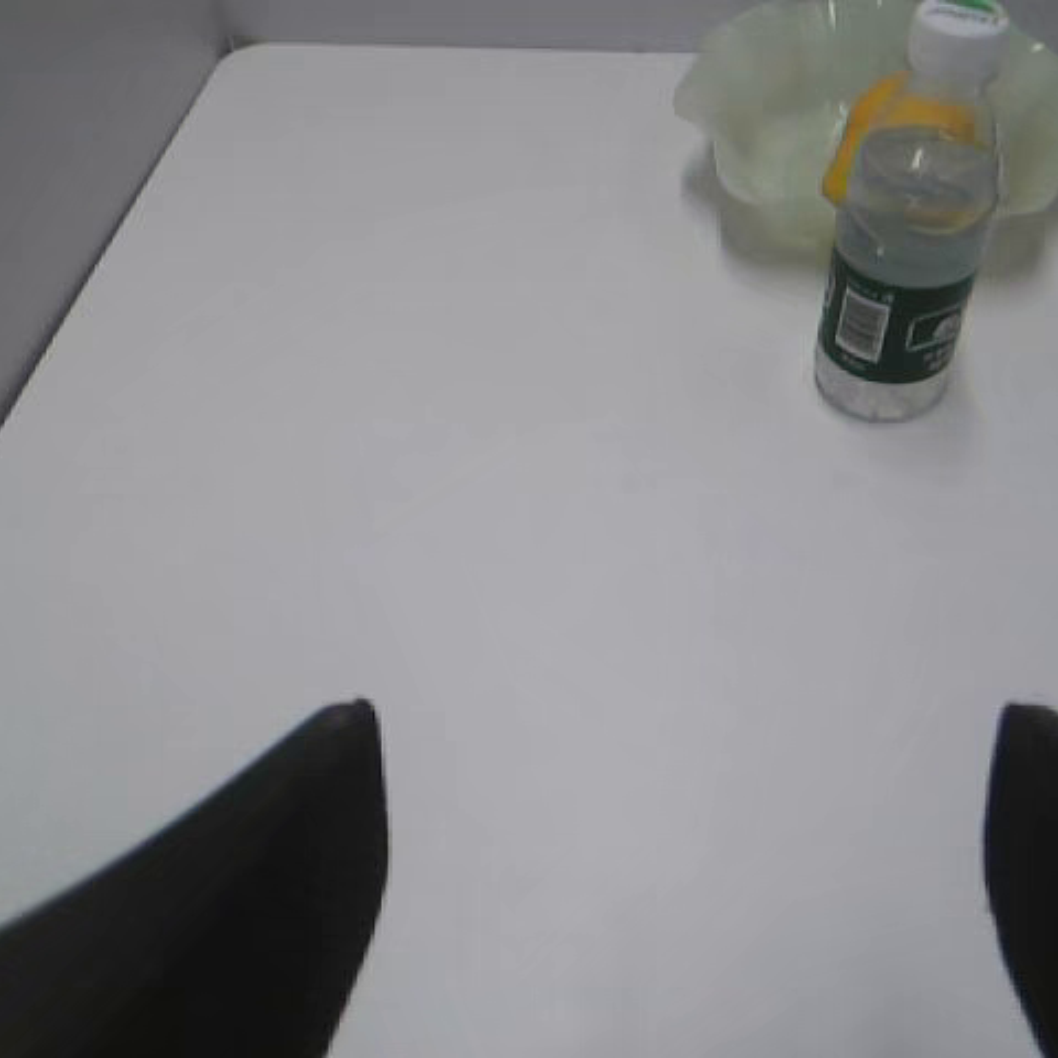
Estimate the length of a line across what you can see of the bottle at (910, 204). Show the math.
True span ≈ 5.5 cm
Opposite edges: (847, 187), (989, 226)
Apparent span = √((989 − 847)² + (226 − 187)²) = 147 px
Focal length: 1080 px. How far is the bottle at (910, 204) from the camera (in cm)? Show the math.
Depth = focal length × true span ÷ apparent span = 1080 × 5.5 ÷ 147 = 40.4 cm
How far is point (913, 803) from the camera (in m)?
0.360
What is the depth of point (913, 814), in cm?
35.7
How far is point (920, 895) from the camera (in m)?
0.340
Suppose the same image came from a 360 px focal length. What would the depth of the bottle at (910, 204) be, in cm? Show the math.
Depth = focal length × true span ÷ apparent span = 360 × 5.5 ÷ 147 = 13.5 cm
